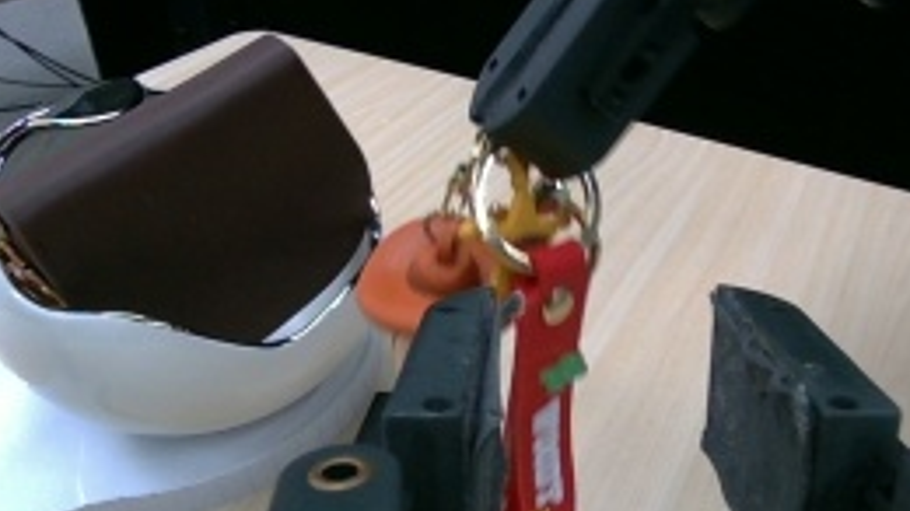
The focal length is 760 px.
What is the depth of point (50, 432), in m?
0.272
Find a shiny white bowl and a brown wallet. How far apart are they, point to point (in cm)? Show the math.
Shiny white bowl: pixel (155, 379), depth: about 22.5 cm
Brown wallet: pixel (183, 215), depth: about 23.2 cm
Offset across the image: about 5.0 cm
Depth offset = 23.2 - 22.5 = 0.7 cm
Distance = sqrt(offset across the image^2 + depth offset^2) = sqrt(5.0^2 + 0.7^2) = 5.0 cm
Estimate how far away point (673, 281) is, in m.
0.387
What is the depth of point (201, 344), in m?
0.221
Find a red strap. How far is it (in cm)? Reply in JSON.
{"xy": [547, 320], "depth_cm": 15.7}
